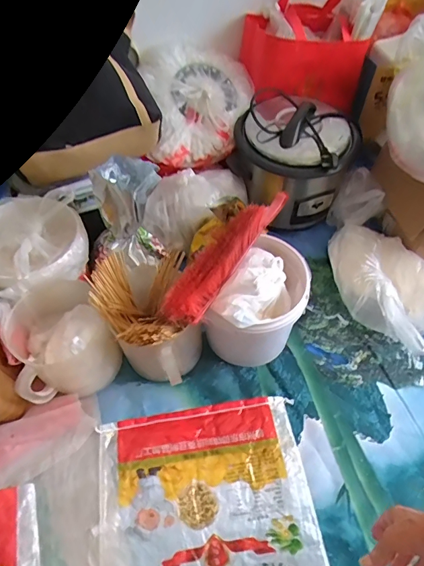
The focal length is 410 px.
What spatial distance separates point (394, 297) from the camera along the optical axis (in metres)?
0.865

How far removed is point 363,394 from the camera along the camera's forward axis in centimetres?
79.2

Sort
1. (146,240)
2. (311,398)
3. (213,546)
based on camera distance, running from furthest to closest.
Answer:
1. (146,240)
2. (311,398)
3. (213,546)

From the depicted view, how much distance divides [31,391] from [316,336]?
561mm

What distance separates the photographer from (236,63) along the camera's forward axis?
0.998m

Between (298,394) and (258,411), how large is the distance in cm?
8.7

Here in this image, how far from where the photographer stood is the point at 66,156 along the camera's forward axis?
0.799 meters

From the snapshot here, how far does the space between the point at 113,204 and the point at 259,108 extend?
46.9 cm

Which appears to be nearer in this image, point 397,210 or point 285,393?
point 285,393

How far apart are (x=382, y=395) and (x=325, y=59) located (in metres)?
0.746

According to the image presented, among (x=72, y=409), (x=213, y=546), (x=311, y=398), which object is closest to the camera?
(x=213, y=546)

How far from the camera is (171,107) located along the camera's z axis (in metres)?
0.934

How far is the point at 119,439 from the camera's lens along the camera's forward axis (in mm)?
723

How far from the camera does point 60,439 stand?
71.3 cm

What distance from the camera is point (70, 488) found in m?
0.689

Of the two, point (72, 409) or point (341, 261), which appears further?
point (341, 261)

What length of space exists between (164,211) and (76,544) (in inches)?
25.04

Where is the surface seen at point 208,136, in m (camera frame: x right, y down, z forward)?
(-0.007, -0.332, 0.939)

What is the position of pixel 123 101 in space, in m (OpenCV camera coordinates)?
(-0.167, -0.343, 0.789)

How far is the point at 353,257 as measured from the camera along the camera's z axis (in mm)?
883

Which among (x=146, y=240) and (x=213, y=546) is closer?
(x=213, y=546)

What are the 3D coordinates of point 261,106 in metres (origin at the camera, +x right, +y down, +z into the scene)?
(0.116, -0.416, 0.979)

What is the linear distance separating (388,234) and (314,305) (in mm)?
277
